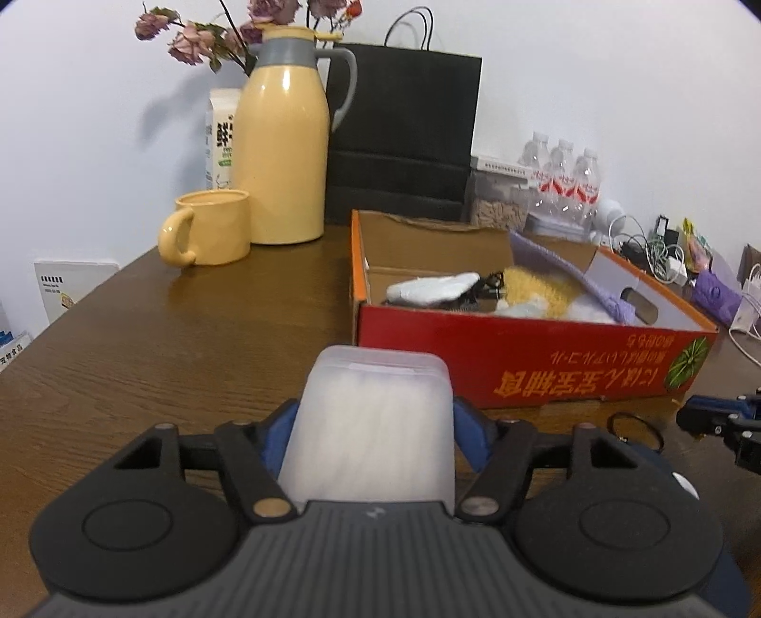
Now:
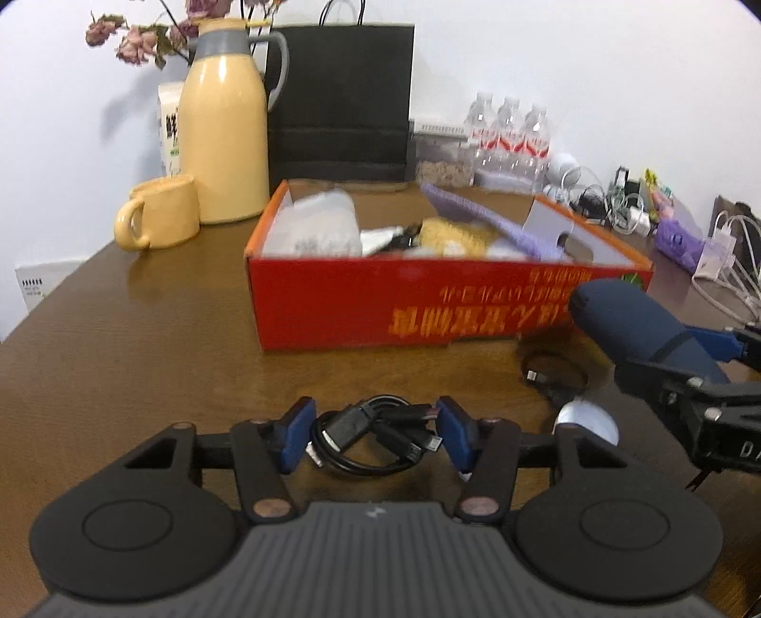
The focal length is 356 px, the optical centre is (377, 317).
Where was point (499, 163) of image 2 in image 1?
[550, 206]
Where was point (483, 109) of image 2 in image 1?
[538, 150]
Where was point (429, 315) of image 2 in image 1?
[535, 377]
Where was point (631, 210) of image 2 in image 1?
[670, 260]
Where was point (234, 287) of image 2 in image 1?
[301, 323]
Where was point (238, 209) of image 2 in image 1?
[292, 232]
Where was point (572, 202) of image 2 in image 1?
[615, 250]
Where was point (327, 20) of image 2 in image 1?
[389, 42]
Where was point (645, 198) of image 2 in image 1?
[683, 248]
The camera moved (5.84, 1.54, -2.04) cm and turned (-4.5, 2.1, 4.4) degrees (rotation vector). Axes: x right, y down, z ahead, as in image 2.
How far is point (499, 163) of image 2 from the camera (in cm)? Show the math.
In image 1: (550, 206)
Lens distortion: too large to triangulate
Depth by eye ≈ 64.2 cm
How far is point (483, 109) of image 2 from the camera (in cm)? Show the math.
In image 1: (538, 150)
Lens distortion: too large to triangulate
Depth by eye ≈ 60.4 cm
